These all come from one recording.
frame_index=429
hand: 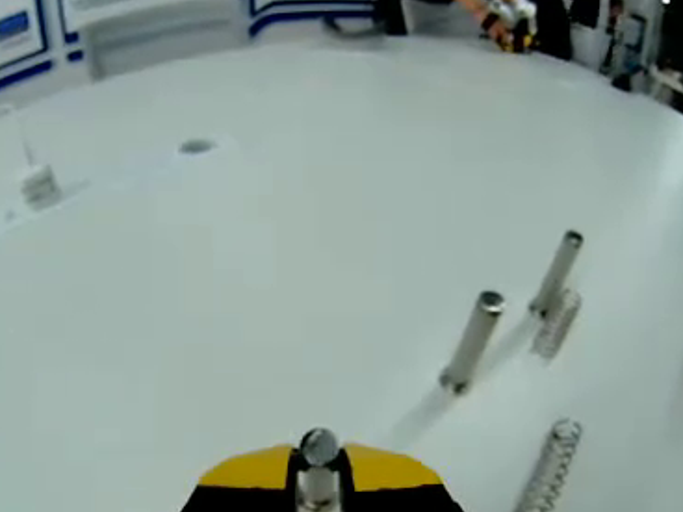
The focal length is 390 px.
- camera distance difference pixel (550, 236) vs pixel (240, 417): 12.4cm
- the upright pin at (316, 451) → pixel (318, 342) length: 9.9cm
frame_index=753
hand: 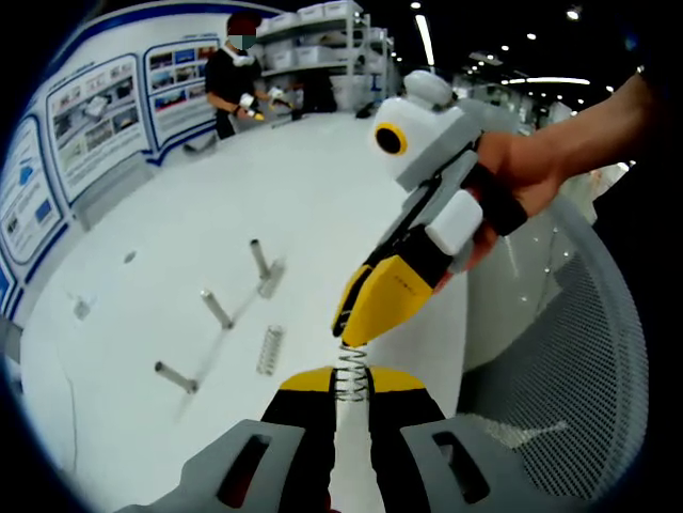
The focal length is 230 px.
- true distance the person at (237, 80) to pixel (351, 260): 139.5cm
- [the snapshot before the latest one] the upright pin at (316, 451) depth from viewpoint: 10.0cm
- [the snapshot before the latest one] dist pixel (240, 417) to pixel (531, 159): 40.4cm
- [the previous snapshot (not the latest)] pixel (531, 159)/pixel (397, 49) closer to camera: pixel (531, 159)
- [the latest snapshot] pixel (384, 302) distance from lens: 10.4cm
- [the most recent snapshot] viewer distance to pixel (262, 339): 21.6cm
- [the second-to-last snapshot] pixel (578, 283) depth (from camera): 24.4cm
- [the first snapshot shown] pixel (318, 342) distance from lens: 19.9cm
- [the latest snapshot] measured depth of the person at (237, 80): 91.0cm
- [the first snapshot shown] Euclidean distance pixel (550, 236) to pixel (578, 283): 5.5cm
